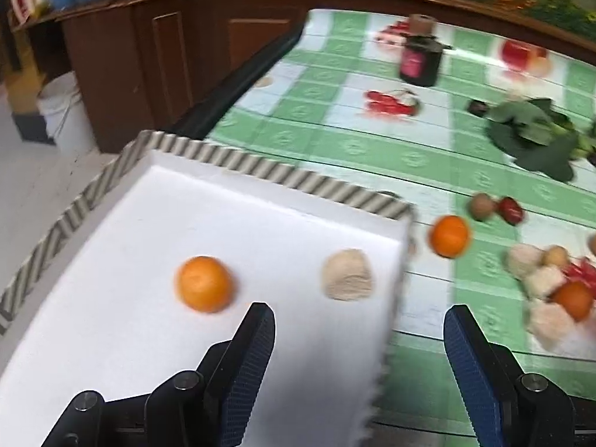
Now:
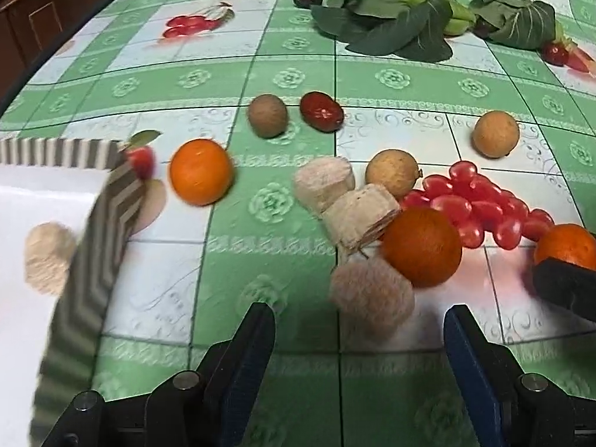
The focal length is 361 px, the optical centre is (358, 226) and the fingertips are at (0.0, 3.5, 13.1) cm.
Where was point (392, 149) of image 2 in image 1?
[558, 246]
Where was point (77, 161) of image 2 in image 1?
[364, 205]
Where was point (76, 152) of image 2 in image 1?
[368, 200]
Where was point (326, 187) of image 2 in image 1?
[531, 263]
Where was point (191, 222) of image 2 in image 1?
[440, 267]
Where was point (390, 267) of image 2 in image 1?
[563, 309]
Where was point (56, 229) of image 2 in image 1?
[362, 256]
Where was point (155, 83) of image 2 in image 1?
[381, 152]
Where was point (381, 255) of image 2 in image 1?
[557, 303]
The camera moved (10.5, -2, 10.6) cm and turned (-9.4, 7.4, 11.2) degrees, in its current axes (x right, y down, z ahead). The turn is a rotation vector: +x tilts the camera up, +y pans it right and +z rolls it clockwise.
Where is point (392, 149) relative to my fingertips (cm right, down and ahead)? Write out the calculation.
Same point in image 1: (558, 246)
Lens distortion: too large to triangulate
Estimated depth ≈ 16.1 cm
Right of the camera = (x - centre x) * depth / focal length = (392 - 358) * 16.1 / 361 = 1.5 cm
Down from the camera = (y - centre y) * depth / focal length = (149 - 226) * 16.1 / 361 = -3.4 cm
Offset = (right, down, depth) - fingertips = (1.5, -3.4, 16.1) - (0.0, 3.5, 13.1) = (1.5, -6.9, 3.0) cm
If I closed now, would that point be between the fingertips? no
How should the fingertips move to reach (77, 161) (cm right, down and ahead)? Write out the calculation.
Same point in image 1: (364, 205)
Lens distortion: too large to triangulate
Estimated depth ≈ 13.6 cm
Right of the camera ≈ -13.8 cm
Down from the camera ≈ -3.2 cm
Offset = (right, down, depth) - fingertips = (-13.8, -3.2, 13.6) - (0.0, 3.5, 13.1) = (-13.8, -6.7, 0.5) cm
If I closed now, would that point be between the fingertips? no
